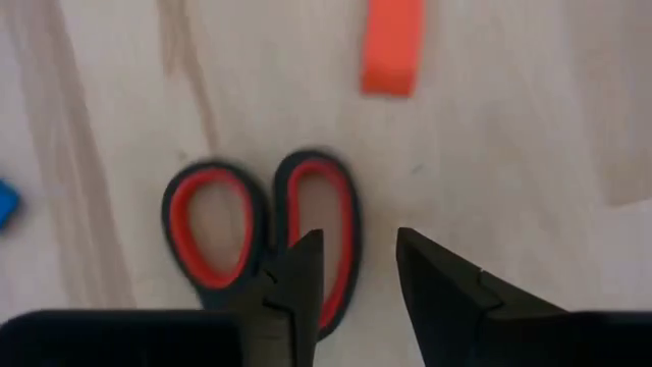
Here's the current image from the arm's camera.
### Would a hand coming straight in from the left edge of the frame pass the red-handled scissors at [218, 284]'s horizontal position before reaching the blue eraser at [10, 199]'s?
No.

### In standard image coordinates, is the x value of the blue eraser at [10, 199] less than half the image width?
Yes.

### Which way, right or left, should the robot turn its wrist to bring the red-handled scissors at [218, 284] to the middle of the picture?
Left.

